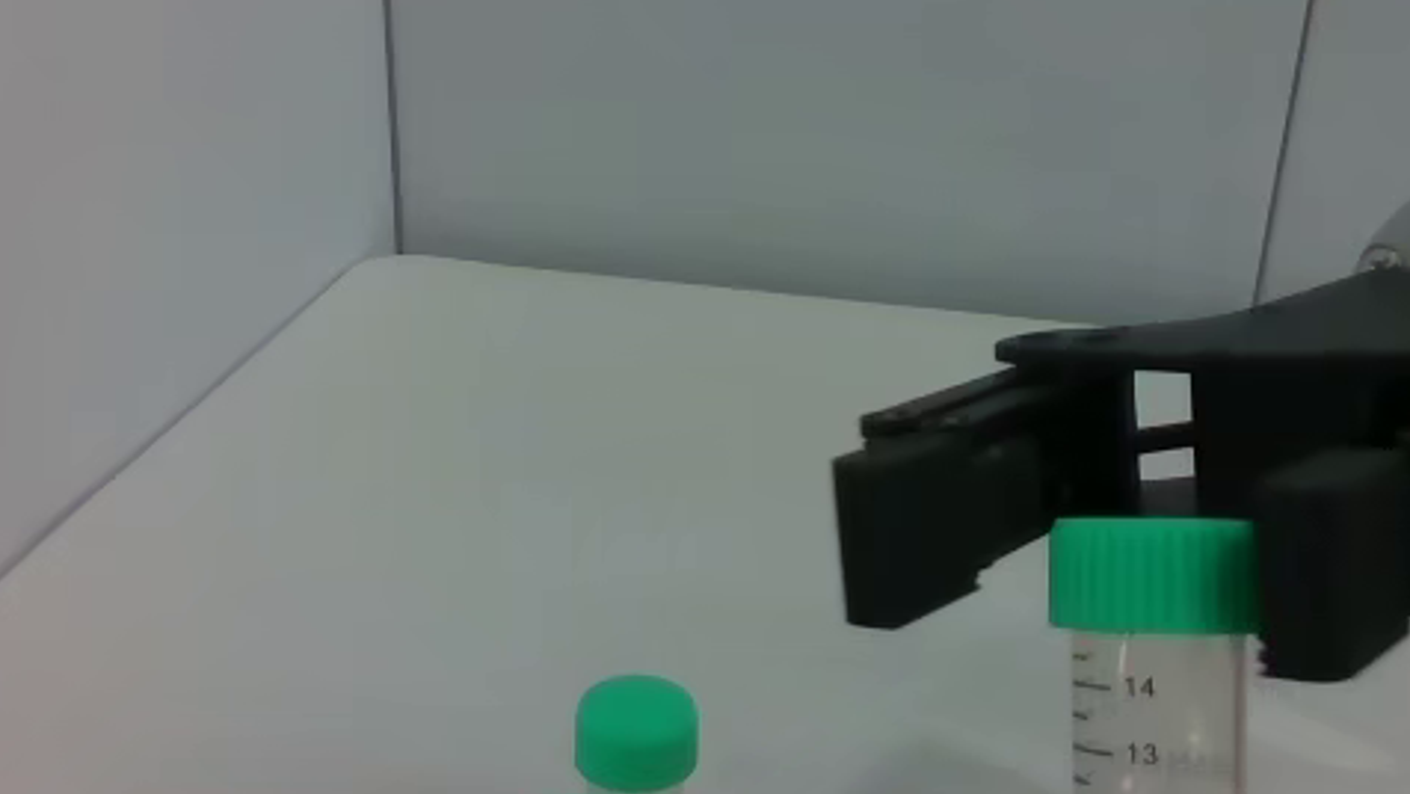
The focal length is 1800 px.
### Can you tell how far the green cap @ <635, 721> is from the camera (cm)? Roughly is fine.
I'd estimate 30 cm.

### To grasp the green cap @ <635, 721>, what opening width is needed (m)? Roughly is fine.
0.02 m wide.

